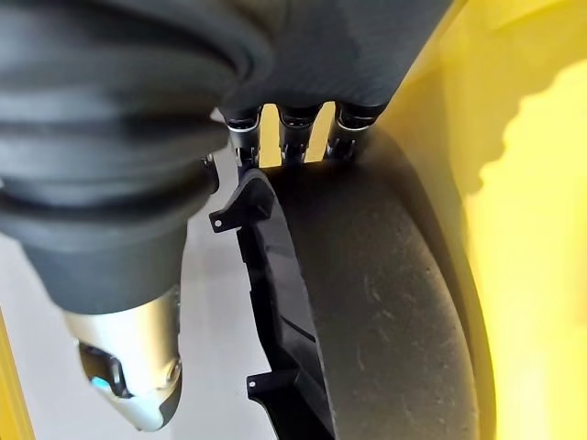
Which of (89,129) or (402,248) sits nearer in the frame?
(89,129)

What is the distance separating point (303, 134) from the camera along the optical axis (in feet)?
0.431

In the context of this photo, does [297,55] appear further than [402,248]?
No

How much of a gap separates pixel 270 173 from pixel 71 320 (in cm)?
7.8

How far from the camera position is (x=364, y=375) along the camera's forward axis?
0.280 ft

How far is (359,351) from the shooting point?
0.088 metres

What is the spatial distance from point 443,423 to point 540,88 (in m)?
0.104

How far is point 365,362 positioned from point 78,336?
81 mm

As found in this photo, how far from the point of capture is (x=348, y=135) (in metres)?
0.121

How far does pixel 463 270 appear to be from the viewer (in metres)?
0.118

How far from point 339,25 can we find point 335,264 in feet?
0.213

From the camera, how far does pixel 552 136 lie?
85 mm

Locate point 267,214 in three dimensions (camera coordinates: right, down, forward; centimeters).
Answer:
(-0.9, -1.4, 20.5)

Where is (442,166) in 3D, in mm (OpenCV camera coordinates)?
(66, -27, 118)

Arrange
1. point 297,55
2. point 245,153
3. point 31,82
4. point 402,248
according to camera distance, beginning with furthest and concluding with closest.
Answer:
point 245,153
point 402,248
point 297,55
point 31,82

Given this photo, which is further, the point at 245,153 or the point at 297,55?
the point at 245,153

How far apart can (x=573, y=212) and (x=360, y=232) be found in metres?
0.061

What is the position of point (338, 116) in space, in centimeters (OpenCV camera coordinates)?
(2.4, -4.7, 11.5)

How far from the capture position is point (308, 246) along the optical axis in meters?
0.097

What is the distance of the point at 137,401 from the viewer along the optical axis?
3.78 inches

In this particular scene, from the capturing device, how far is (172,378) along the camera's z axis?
0.325 ft

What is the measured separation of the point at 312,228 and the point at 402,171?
0.211 feet

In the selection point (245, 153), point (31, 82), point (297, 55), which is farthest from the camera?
point (245, 153)
